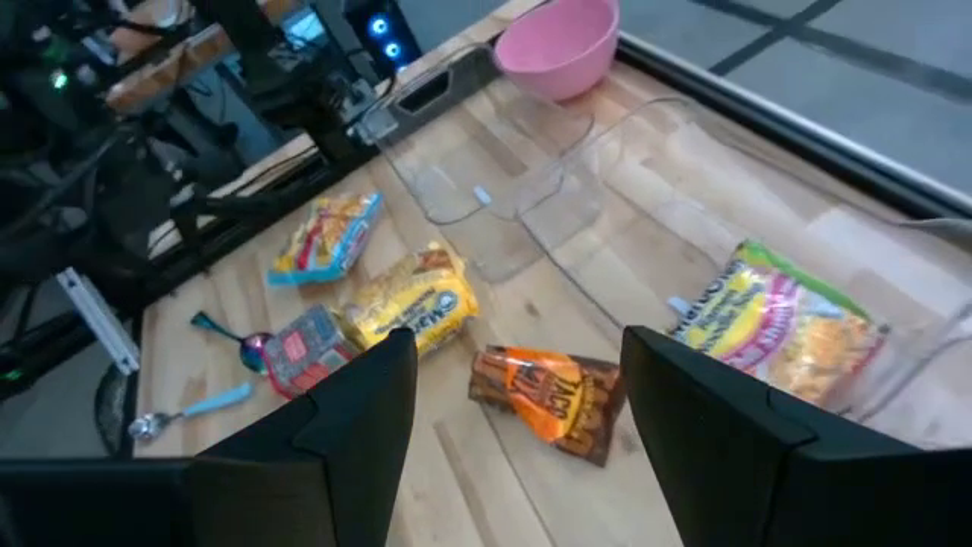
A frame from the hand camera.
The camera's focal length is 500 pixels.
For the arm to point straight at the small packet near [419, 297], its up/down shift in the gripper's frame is 12.5 centimetres down.
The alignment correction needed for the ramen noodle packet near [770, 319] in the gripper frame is 17.7 centimetres right and 8.6 centimetres down.
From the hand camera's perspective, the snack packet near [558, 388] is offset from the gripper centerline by 16.7 centimetres down.
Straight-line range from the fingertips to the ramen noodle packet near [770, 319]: 27.6 centimetres.
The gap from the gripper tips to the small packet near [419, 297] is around 35.2 centimetres.
